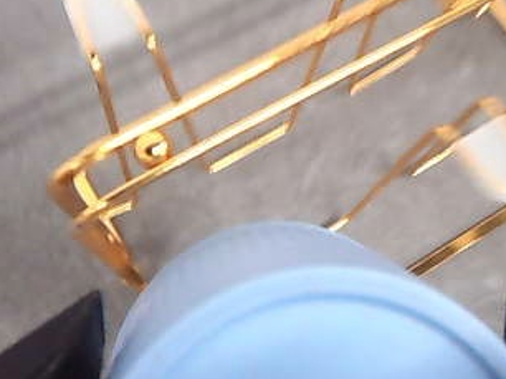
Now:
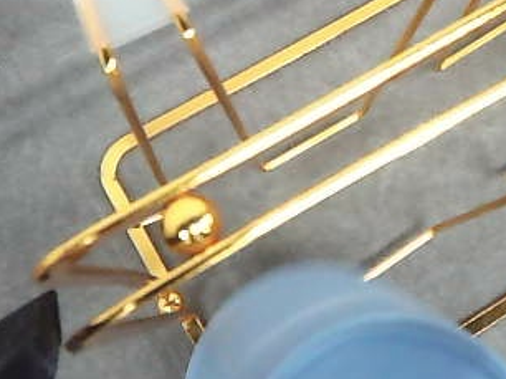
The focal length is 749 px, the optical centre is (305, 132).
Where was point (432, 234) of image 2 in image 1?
[346, 220]
